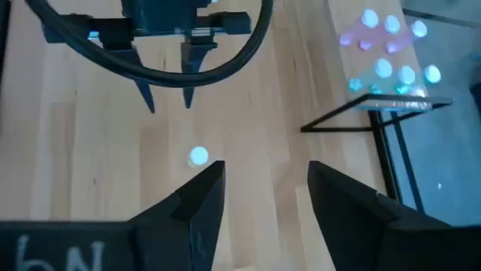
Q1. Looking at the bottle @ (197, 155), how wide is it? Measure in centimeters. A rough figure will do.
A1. Approximately 3 cm.

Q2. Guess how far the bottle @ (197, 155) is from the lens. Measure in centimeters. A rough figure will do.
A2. I'd say 37 cm.

